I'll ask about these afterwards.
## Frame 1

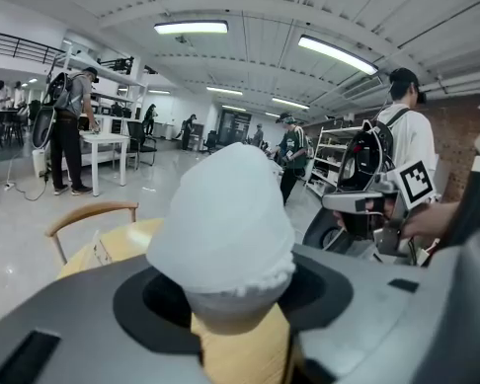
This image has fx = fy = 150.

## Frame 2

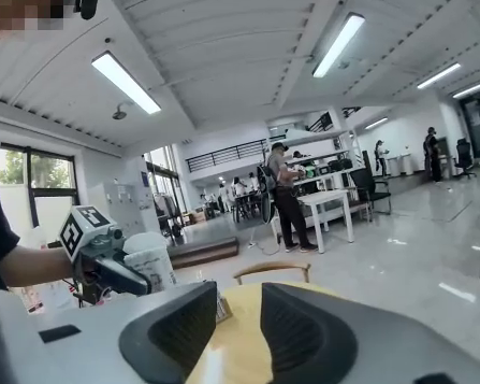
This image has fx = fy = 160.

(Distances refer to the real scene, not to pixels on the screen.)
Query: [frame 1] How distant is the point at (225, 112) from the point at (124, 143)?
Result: 3.87 metres.
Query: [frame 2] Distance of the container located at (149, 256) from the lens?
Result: 0.20 metres.
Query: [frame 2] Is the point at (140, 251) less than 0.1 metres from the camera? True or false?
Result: False.
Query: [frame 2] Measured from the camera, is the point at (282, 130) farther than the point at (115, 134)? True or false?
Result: True.
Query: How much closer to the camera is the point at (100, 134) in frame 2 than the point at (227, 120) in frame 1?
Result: 2.29 metres.
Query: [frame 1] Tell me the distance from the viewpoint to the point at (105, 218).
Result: 1.26 metres.
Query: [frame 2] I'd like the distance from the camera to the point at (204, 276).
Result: 2.32 metres.
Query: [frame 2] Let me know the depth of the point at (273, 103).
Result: 3.52 metres.
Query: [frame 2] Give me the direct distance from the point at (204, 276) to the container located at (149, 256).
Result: 2.49 metres.
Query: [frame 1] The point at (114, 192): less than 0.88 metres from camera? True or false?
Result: False.
